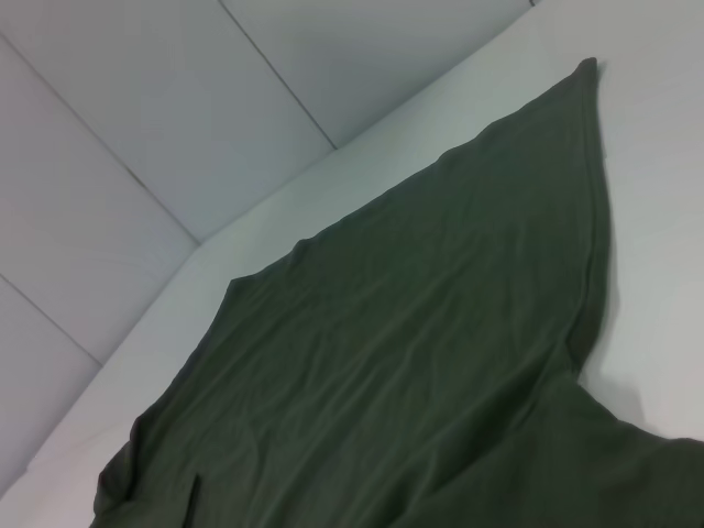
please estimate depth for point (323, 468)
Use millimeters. Approx. 405 mm.
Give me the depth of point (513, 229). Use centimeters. Approx. 47.6 cm.
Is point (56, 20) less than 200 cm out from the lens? Yes.
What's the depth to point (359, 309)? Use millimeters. Approx. 555 mm.
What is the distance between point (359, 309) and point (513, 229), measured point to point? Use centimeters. Approx. 14.8 cm.
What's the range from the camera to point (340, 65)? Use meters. Approx. 1.061 m.
